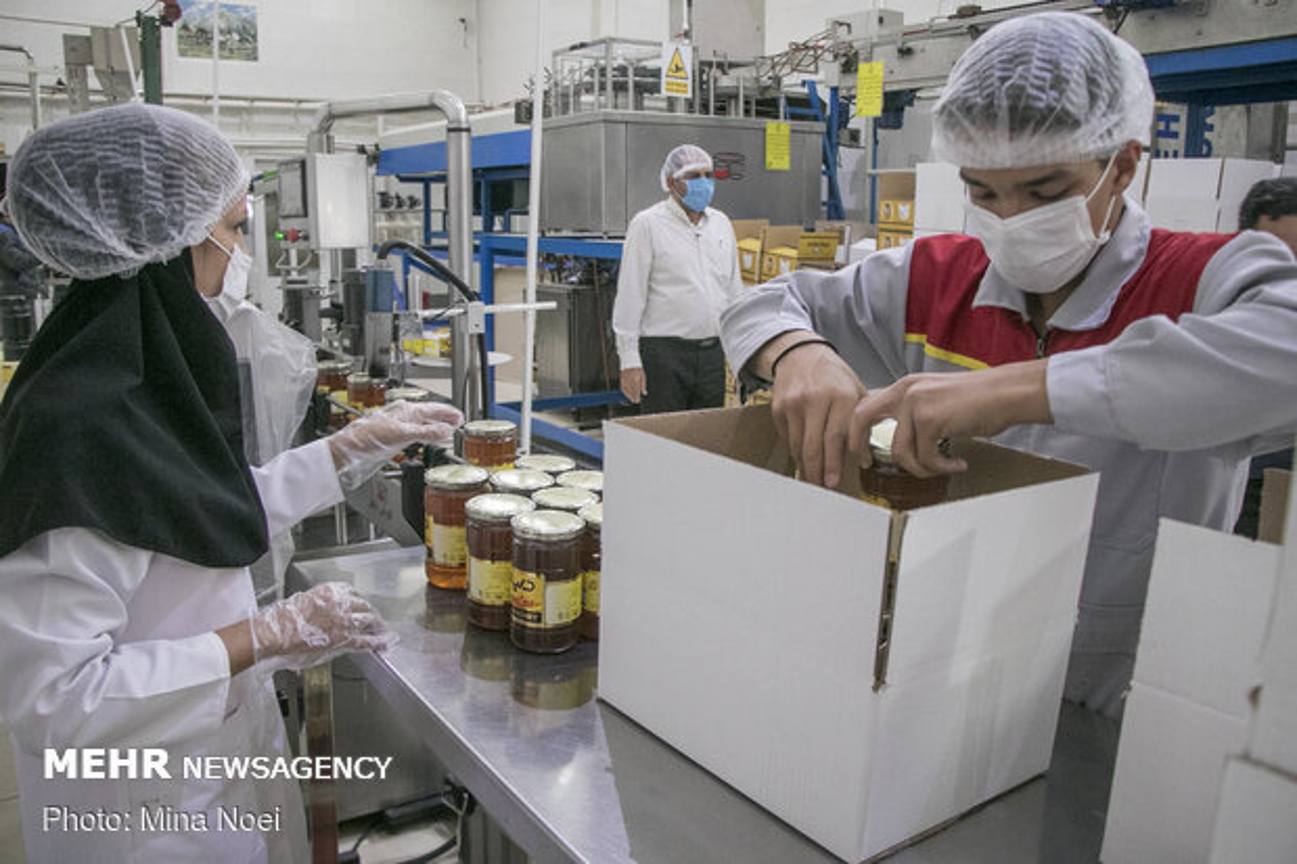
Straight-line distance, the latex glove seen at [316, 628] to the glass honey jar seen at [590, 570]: 0.31 meters.
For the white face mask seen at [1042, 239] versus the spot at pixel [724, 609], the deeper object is the white face mask seen at [1042, 239].
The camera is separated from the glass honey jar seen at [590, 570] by 1.39 meters.
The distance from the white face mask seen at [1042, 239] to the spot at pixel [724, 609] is 0.54 meters.
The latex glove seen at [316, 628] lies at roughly 1.34 meters from the camera.
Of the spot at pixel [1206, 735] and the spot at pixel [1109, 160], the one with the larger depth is the spot at pixel [1109, 160].
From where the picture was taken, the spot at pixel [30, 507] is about 1.15 meters away.
